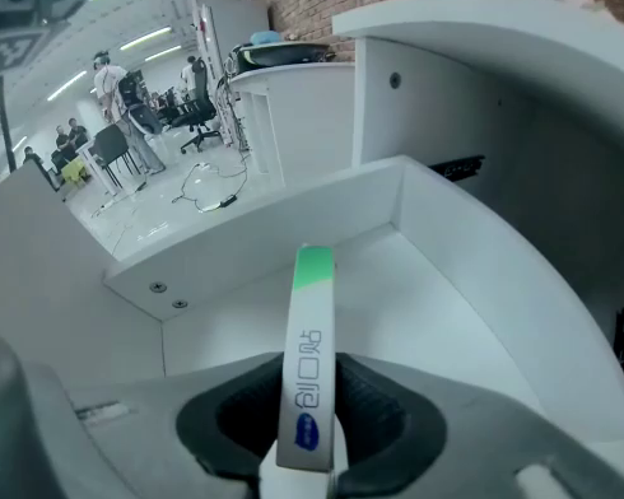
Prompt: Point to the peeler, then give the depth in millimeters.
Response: This image doesn't seem to have a peeler in it.

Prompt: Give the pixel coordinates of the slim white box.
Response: <306, 351>

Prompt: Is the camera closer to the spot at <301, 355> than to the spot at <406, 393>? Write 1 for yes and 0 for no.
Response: 0

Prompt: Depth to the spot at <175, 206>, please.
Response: The z-distance from the camera to the spot at <175, 206> is 1280 mm.

